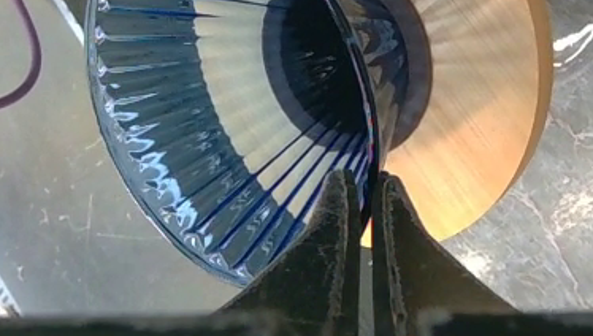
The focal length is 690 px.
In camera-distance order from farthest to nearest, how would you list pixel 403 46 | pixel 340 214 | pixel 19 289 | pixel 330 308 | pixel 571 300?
pixel 19 289 → pixel 571 300 → pixel 403 46 → pixel 340 214 → pixel 330 308

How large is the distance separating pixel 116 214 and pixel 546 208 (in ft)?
1.200

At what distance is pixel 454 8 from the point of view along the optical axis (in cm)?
16.9

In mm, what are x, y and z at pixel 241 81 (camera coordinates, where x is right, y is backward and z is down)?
(-16, -207, -26)

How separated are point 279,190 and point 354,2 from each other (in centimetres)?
6.7

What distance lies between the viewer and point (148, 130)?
19.5cm

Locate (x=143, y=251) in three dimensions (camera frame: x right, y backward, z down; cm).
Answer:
(-12.0, -57.2, 6.5)

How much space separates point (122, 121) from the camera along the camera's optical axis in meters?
0.191

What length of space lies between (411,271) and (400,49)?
0.324 feet

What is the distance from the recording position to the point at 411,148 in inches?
7.56

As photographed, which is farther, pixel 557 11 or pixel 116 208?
pixel 116 208

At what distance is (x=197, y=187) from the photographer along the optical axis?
19.8cm

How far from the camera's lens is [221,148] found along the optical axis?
205mm

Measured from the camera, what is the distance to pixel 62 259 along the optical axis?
0.664 m

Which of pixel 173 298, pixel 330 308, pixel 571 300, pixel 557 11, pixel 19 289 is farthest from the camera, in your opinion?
pixel 19 289

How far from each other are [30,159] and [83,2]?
0.192 m

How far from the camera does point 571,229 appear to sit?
0.326 metres

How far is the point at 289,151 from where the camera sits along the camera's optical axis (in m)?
0.208

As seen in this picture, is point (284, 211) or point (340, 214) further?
point (284, 211)

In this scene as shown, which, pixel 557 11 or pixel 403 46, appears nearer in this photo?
pixel 403 46

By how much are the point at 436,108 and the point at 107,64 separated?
8.8 centimetres

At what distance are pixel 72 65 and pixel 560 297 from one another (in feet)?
1.315

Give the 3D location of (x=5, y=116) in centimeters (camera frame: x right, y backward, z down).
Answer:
(-25.9, -64.7, -4.8)
